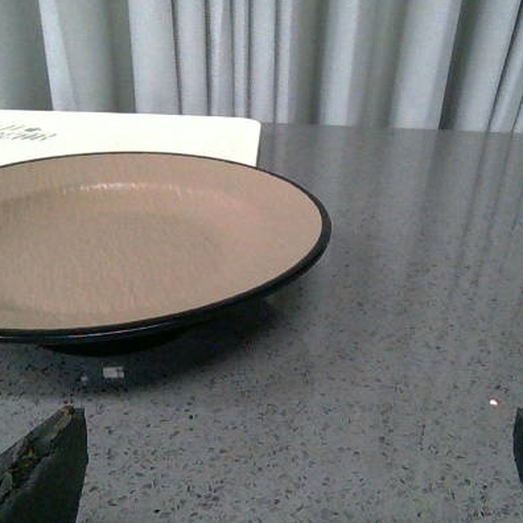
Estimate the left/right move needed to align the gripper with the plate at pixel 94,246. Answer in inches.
About 3.7 inches to the left, I think.
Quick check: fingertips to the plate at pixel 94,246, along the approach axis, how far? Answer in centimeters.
19.9 centimeters.
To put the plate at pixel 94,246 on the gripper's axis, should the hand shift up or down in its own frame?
It's down in the gripper's frame.
